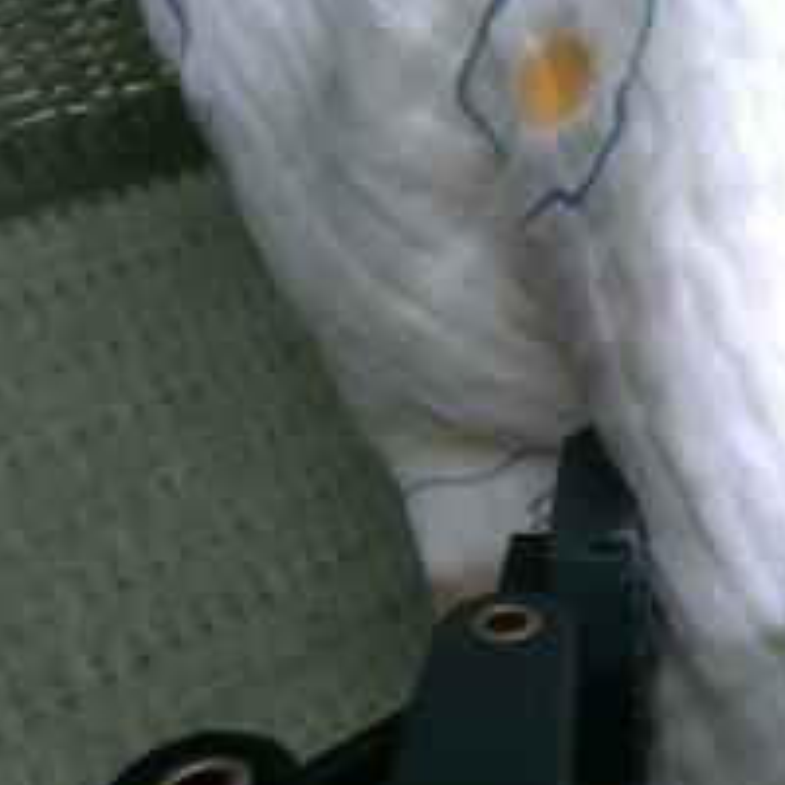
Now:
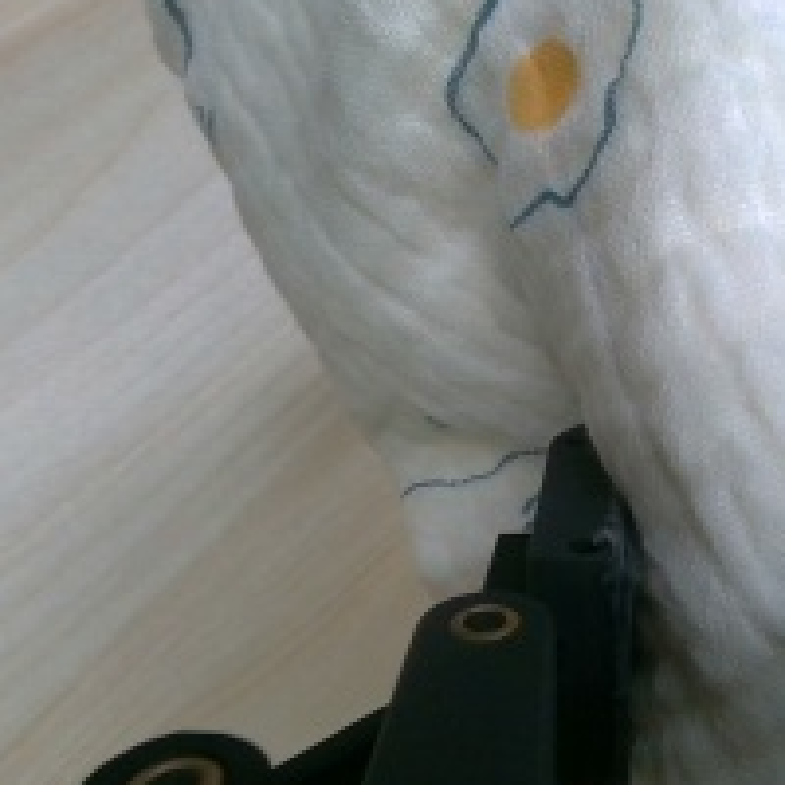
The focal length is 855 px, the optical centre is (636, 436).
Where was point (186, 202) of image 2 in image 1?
hidden
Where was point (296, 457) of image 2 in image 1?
out of view
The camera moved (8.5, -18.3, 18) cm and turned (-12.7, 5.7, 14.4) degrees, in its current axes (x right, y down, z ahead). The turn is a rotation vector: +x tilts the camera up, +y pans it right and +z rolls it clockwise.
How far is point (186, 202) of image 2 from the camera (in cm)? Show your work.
Same point in image 1: hidden, so can't triangulate
Depth by eye ≈ 20.8 cm
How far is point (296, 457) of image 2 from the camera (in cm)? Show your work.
Same point in image 1: out of view, so can't triangulate
Depth by eye ≈ 20.6 cm
